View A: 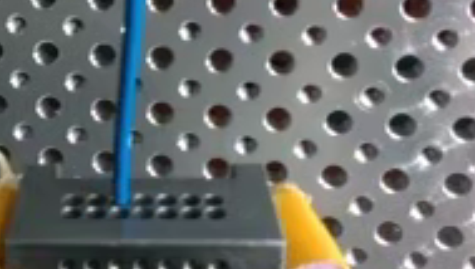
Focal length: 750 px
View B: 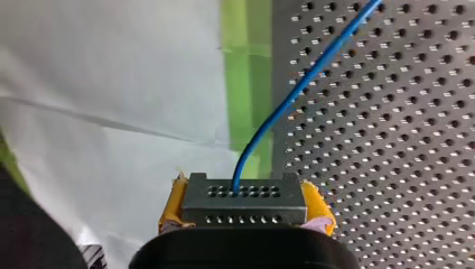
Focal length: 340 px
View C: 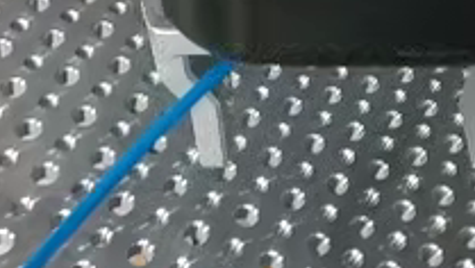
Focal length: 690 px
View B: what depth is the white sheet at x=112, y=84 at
approx. 16.3 in
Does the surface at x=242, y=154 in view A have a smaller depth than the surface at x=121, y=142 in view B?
yep
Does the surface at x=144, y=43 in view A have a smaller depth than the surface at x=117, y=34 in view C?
yep
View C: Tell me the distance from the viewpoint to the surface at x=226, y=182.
approx. 10.3 in
